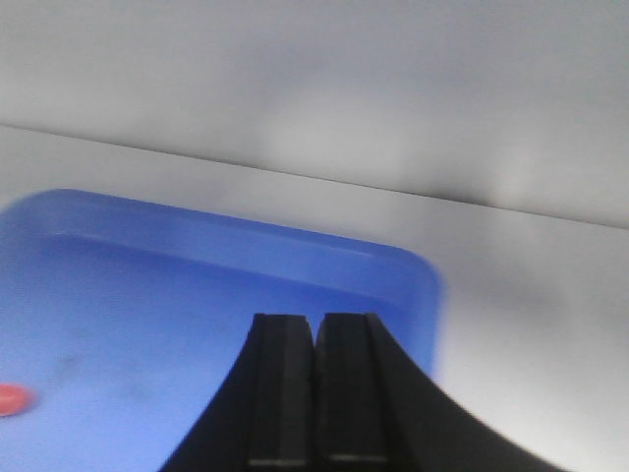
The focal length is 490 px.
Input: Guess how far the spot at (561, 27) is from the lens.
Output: Roughly 36.5 centimeters.
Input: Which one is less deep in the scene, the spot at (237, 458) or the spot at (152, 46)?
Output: The spot at (237, 458), it seems.
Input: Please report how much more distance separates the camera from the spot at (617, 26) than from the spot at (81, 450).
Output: Close to 10.4 centimeters.
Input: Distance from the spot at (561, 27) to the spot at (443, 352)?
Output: Close to 25.6 centimeters.
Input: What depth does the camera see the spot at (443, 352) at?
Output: 31.0 centimeters, roughly.
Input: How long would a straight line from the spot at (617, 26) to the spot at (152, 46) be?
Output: 39.9 centimeters
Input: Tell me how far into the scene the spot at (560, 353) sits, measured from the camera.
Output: 31.1 centimeters.
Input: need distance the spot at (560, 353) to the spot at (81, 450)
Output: It's about 28.4 centimeters.
